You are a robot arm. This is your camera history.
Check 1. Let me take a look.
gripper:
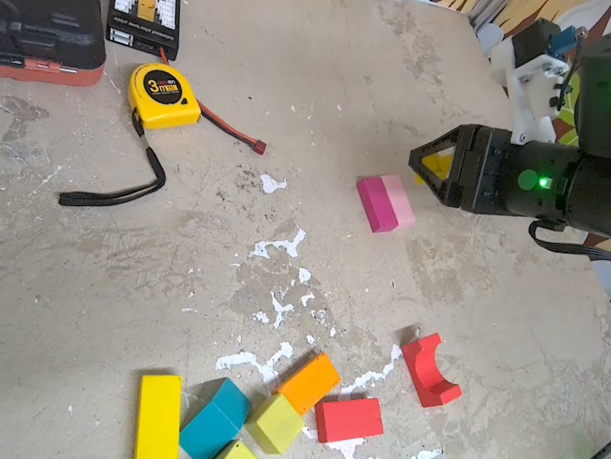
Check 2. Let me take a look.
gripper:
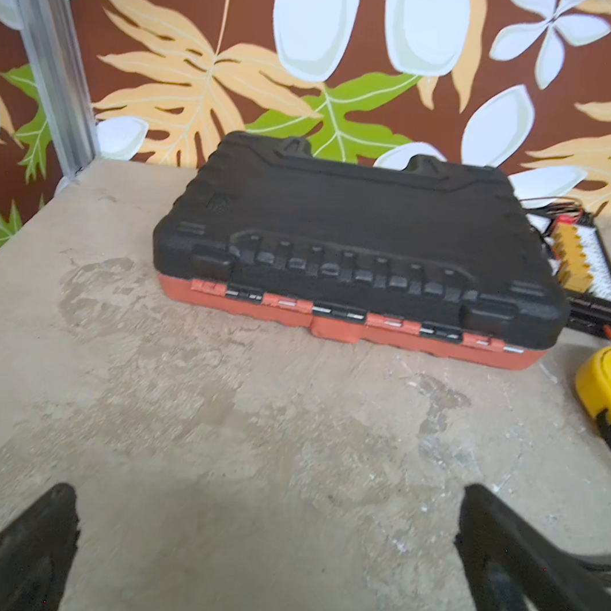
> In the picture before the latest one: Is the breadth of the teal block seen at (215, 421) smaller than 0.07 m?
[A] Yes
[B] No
A
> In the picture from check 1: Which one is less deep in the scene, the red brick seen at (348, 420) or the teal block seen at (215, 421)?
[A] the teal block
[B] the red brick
A
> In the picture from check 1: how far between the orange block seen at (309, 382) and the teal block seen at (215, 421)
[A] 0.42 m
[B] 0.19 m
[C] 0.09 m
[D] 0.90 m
C
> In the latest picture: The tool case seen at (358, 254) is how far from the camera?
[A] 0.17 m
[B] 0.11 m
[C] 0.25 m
C
